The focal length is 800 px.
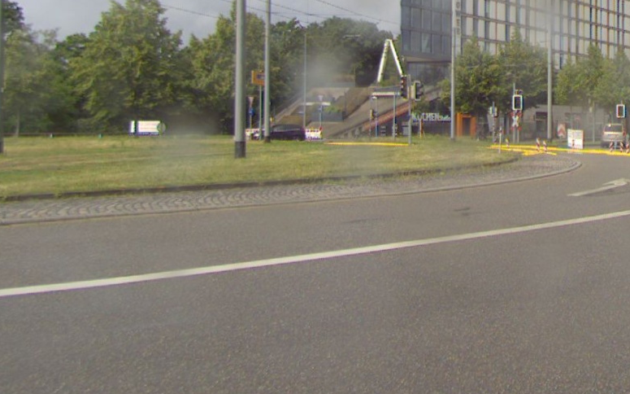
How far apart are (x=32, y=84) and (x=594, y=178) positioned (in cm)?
5148

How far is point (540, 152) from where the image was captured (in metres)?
33.1

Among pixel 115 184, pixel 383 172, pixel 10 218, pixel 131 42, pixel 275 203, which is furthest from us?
pixel 131 42

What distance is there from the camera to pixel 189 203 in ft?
40.7

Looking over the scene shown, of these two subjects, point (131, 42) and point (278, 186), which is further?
point (131, 42)

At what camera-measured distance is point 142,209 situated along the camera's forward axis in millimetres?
11912

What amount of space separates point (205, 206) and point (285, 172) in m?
3.88

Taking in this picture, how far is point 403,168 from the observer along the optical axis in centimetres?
1757

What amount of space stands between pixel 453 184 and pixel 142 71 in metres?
58.1

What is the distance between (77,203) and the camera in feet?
39.8

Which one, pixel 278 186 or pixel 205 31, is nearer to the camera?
pixel 278 186

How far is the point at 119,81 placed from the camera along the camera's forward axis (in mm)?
71615

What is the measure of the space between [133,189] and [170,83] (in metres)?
59.7

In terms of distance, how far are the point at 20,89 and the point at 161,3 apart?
13315 mm

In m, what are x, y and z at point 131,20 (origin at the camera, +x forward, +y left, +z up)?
(71.33, 15.27, 14.53)

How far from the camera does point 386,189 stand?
14467 mm

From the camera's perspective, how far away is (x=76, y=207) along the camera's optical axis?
1180cm

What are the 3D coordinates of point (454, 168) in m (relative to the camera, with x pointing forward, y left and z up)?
(18.27, -3.22, 0.62)

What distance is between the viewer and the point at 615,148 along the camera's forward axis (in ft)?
120

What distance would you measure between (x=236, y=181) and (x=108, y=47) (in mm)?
59281

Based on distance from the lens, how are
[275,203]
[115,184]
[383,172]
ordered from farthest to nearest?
[383,172], [115,184], [275,203]

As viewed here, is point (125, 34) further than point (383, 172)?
Yes

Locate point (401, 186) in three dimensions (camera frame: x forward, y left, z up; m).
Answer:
(14.77, -1.62, 0.17)
